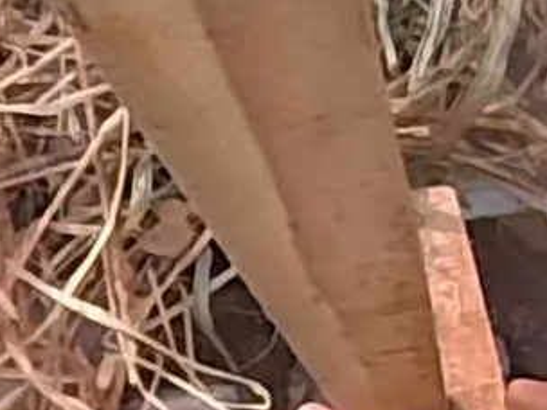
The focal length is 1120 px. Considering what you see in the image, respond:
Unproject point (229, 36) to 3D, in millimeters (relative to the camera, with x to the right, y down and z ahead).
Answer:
(-8, -33, 229)

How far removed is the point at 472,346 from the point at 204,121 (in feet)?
1.592

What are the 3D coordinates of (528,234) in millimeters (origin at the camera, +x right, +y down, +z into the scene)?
(201, 23, 875)

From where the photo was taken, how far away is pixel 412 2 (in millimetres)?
744

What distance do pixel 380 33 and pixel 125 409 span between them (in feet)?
0.966

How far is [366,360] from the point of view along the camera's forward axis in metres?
0.475

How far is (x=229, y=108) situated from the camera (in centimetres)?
25.6

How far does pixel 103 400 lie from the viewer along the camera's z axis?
72.7 centimetres

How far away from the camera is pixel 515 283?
2.889 feet

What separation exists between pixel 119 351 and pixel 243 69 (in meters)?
0.486

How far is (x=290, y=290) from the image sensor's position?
1.239ft

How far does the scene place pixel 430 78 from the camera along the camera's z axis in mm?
729

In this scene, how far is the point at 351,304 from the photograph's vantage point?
1.307 ft

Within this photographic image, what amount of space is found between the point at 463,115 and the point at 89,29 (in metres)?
0.546

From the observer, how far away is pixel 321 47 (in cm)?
23.7

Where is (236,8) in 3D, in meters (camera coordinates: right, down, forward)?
(-0.007, -0.037, 0.219)
